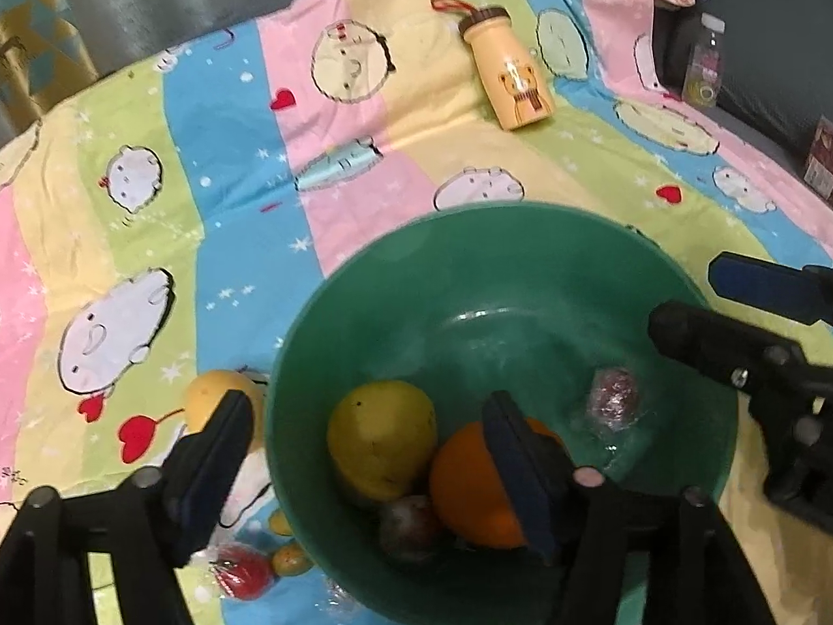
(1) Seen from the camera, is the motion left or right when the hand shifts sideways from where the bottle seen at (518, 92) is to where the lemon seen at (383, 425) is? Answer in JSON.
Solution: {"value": "left"}
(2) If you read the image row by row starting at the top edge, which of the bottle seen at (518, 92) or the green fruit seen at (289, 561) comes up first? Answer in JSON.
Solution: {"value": "the bottle"}
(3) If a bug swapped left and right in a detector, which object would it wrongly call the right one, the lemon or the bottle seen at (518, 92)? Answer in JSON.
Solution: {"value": "the lemon"}
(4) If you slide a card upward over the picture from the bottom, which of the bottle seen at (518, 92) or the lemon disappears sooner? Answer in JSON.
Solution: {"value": "the lemon"}
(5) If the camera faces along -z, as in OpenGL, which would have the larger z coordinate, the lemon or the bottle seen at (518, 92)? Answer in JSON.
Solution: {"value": "the lemon"}
